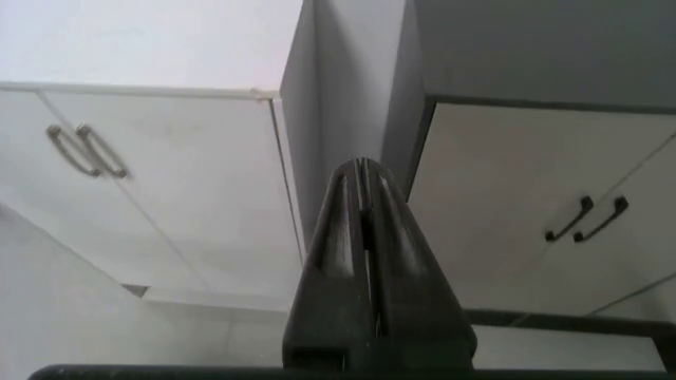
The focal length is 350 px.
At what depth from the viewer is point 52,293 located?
1.167 meters

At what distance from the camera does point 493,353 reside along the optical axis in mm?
1009

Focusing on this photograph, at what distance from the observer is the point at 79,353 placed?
1068 mm

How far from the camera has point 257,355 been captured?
102.7 centimetres

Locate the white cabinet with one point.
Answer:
(158, 190)

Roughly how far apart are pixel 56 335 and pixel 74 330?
0.178 feet

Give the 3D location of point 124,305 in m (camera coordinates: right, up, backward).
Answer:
(-0.705, -0.387, -1.136)

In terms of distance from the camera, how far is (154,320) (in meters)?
1.109

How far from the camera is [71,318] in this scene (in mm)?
1122

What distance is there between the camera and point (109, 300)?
1.147m

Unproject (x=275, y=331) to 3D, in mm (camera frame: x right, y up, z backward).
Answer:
(-187, -435, -1047)

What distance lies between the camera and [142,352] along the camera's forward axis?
1064 mm
